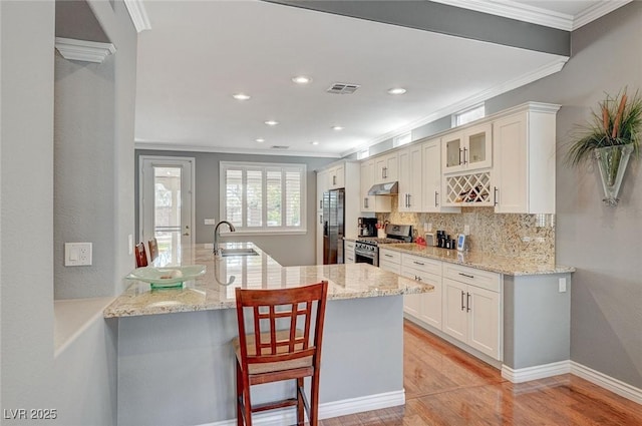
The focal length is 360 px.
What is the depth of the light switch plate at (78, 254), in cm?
186.1
